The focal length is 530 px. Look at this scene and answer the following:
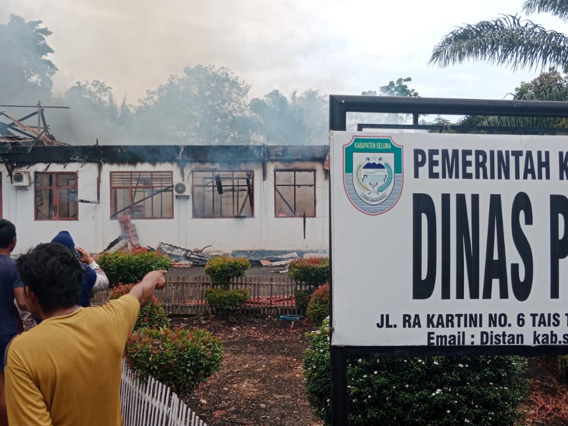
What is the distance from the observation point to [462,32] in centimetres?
1270

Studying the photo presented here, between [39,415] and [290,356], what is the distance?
19.1 feet

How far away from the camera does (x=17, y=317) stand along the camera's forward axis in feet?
13.4

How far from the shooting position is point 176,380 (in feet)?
14.9

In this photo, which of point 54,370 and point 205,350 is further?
point 205,350

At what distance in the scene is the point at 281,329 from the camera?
9275mm

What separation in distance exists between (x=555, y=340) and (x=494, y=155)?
34.1 inches

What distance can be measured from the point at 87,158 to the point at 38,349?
18.2 m

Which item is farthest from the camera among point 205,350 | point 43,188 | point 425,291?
point 43,188

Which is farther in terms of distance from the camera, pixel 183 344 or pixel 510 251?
pixel 183 344

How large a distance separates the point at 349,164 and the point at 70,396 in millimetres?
1417

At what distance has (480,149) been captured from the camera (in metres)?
2.35

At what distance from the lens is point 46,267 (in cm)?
208

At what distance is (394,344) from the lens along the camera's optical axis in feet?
7.57

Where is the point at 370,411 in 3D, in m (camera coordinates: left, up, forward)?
(-0.57, -1.31, 3.52)

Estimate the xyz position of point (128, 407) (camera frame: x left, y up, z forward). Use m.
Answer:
(1.31, -1.63, 4.49)

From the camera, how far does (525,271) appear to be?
2.35 meters

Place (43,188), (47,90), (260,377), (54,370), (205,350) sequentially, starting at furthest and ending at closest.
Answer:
(47,90) → (43,188) → (260,377) → (205,350) → (54,370)

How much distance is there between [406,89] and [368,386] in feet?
94.1

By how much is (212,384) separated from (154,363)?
181 cm

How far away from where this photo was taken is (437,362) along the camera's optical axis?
3.57 metres

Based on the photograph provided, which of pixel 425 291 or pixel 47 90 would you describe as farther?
pixel 47 90

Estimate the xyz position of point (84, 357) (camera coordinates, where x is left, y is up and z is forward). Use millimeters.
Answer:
(746, -540, 2010)
